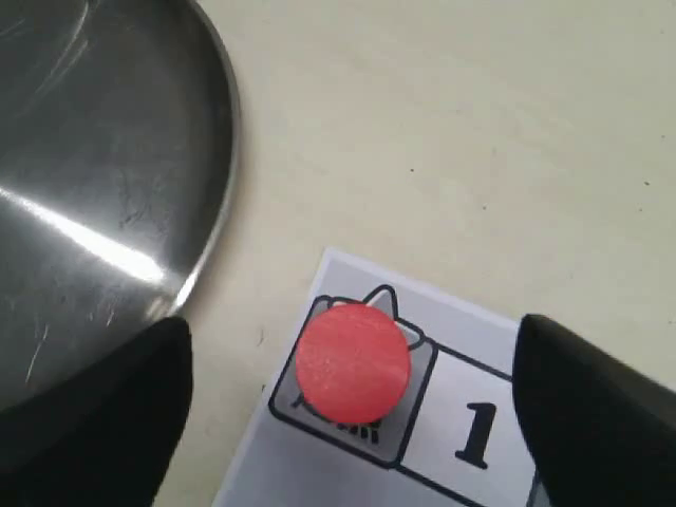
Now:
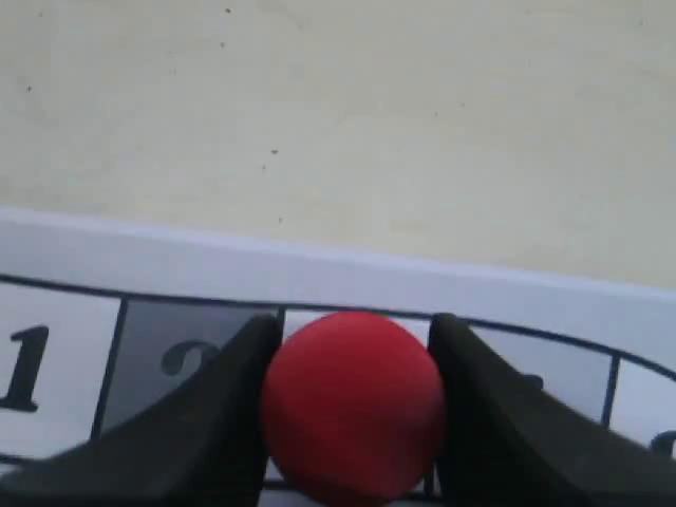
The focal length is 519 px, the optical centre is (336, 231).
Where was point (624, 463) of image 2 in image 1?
on the gripper
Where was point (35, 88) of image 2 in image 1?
[491, 213]
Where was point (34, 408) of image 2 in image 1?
[485, 466]
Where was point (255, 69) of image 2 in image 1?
[665, 240]
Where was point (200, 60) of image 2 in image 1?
[621, 222]
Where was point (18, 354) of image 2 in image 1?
[473, 420]
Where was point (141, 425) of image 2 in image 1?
on the gripper
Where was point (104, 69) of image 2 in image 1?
[544, 211]
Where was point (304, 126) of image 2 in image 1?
out of view
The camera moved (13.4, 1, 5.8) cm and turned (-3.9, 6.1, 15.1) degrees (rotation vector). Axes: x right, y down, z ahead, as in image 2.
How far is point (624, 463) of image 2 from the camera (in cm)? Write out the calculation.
Match in image 1: it moves with the camera, so can't triangulate
Depth by eye ≈ 6.1 cm
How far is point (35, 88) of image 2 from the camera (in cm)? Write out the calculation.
Match in image 1: (491, 213)
Lens distortion: small
With the camera's turn undone = (491, 213) rotated by (3.9, -6.1, -15.1) degrees = (420, 147)
Parallax in x = 420 - 35 = 385 px
Pixels from centre = 420 - 336 = 84 px
Depth = (focal length · move right - pixels from centre · move ahead) / parallax = (519 · 13.4 - 84 · 5.8) / 385 = (6954.6 - 487.2) / 385 = 6467.4 / 385 = 16.8 cm
